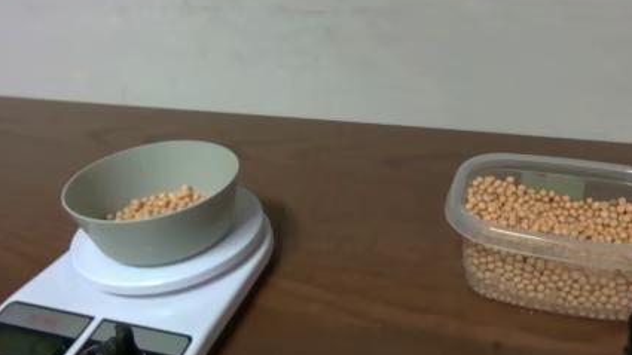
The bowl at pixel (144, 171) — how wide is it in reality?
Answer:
Approximately 3.9 inches.
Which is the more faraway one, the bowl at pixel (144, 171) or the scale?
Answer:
The bowl.
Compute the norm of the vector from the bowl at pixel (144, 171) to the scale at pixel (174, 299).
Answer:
Approximately 4.9 inches.
